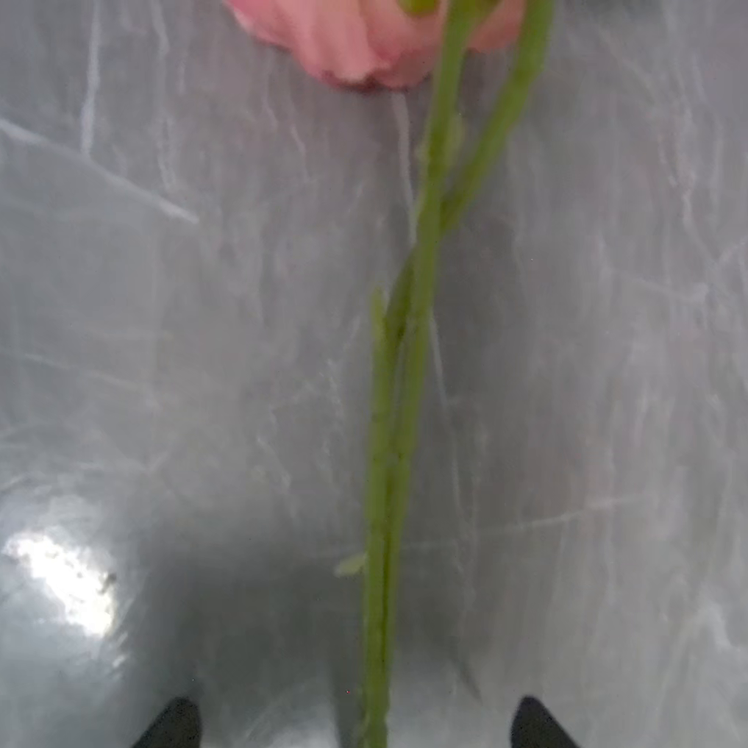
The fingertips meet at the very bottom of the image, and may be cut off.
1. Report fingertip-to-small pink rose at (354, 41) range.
I'd put it at 11.3 cm.
